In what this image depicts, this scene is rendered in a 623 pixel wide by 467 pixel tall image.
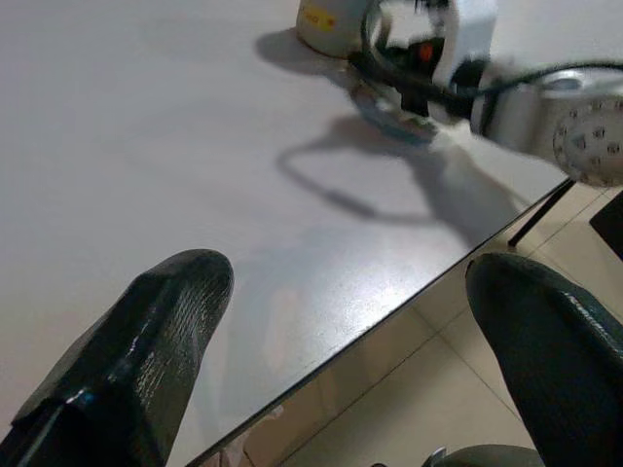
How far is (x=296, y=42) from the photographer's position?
36.5 centimetres

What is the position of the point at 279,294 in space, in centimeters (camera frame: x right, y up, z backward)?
(-1.9, -3.4, -21.6)

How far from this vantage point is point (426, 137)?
1.048 feet

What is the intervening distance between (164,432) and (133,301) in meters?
0.024

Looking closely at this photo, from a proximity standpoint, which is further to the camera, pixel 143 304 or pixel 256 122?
pixel 256 122

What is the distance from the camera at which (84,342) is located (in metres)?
0.061

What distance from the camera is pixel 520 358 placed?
0.079m

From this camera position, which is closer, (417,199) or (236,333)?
(236,333)

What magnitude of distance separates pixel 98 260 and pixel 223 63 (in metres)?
0.199

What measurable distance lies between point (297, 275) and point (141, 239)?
8.7 centimetres

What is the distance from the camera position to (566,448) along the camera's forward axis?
0.218 ft

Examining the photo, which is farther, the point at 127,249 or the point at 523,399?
the point at 127,249

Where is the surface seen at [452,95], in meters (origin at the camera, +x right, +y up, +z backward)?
(0.097, 0.096, -0.276)

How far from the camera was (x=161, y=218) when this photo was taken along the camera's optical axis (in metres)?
0.224

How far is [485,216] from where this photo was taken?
28.1cm

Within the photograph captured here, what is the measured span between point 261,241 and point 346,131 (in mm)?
124

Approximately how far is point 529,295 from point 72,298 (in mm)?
193

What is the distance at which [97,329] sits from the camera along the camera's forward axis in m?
0.063

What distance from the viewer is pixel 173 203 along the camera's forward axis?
232 mm

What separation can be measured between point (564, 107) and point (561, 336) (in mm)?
224

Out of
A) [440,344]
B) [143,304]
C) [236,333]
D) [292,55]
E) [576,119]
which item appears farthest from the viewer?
[440,344]

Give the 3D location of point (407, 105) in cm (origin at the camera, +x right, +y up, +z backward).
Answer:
(7.5, 10.2, -31.5)

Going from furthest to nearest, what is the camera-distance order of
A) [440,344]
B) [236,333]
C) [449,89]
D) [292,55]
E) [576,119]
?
[440,344] > [292,55] > [449,89] > [576,119] > [236,333]
